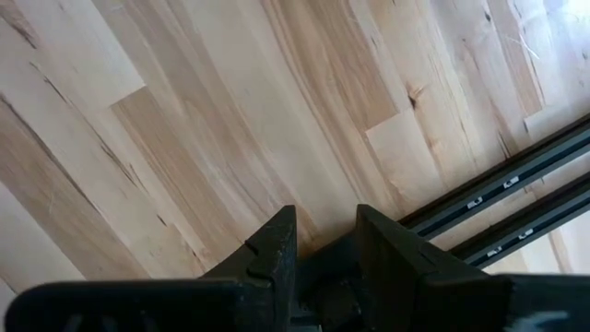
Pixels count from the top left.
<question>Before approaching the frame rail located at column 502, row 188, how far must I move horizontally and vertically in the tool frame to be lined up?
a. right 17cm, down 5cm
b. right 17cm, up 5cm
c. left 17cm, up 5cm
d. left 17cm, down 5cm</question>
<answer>a</answer>
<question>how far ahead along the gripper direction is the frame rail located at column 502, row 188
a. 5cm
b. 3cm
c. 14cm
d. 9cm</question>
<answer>c</answer>
